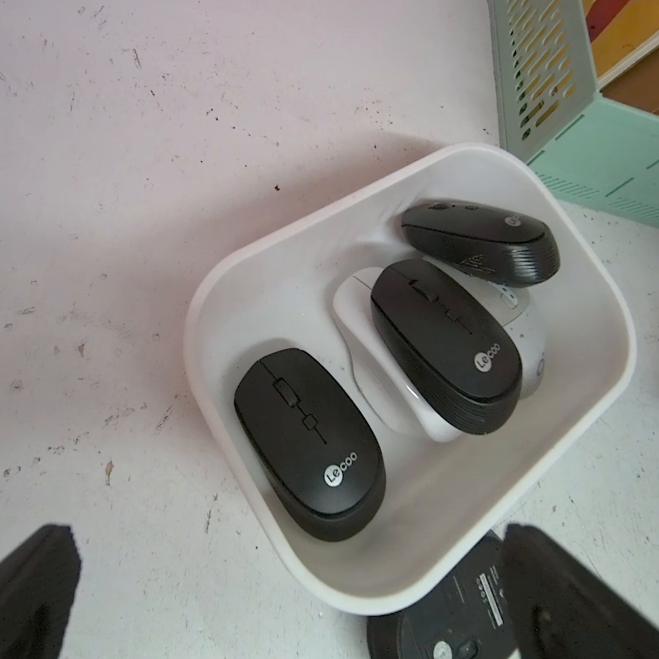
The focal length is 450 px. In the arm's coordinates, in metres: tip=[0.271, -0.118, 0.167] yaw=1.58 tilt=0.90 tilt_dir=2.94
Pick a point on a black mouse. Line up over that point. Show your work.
Black mouse: at (312, 439)
Spot straight below the gripper: (209, 524)
Offset right in the picture ≈ 0.047 m
Offset up in the picture ≈ 0.038 m
Picture right, in the arm's axes = (cos(yaw), sin(yaw)) = (cos(1.58), sin(1.58)) = (-0.009, 1.000)
Picture up, in the arm's axes = (-sin(yaw), cos(yaw)) = (-1.000, -0.009)
Move = offset right × picture right + offset up × picture up = 0.047 × (-0.009, 1.000) + 0.038 × (-1.000, -0.009) = (-0.038, 0.047) m
Goal = tip + move = (0.271, -0.118) + (-0.038, 0.047) = (0.233, -0.071) m
Distance to move = √((-0.038)² + 0.047²) = 0.060 m
Already lined up (within 0.02 m)? 0.060 ≥ 0.02, so no
